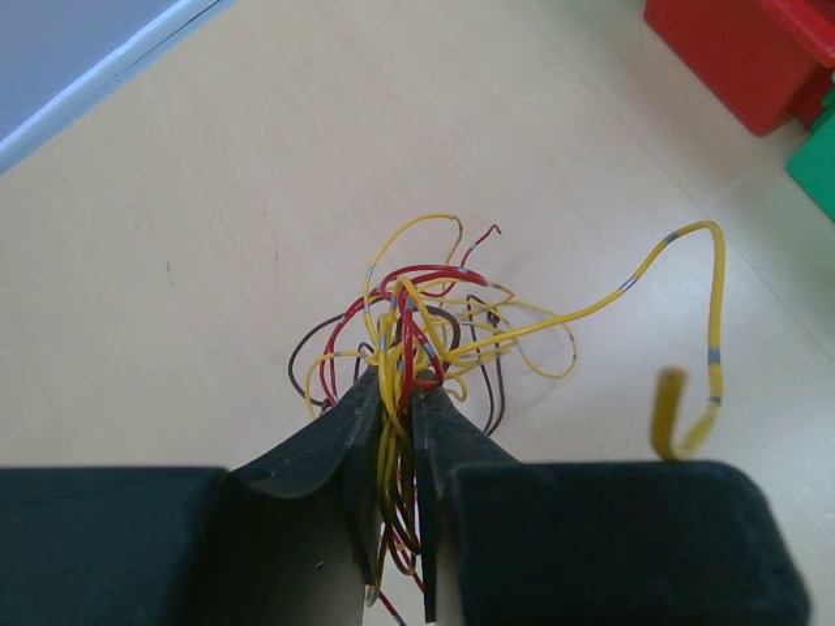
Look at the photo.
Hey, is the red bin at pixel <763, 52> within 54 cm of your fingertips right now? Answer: yes
